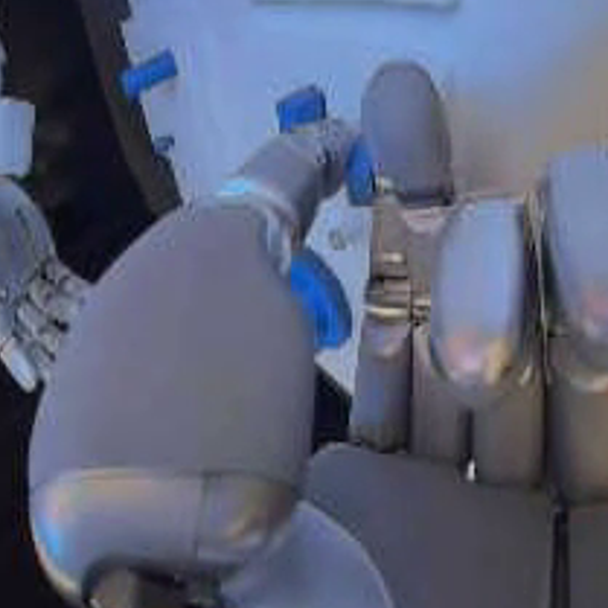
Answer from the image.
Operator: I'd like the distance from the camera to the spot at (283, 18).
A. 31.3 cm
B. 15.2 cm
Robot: B. 15.2 cm
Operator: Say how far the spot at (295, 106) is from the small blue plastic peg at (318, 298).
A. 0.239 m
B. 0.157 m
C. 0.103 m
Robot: C. 0.103 m
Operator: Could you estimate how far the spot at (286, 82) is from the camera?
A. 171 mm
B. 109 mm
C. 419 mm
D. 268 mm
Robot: A. 171 mm
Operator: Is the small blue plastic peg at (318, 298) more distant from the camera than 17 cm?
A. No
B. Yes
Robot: B. Yes
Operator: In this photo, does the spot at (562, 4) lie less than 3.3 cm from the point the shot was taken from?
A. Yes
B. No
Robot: B. No
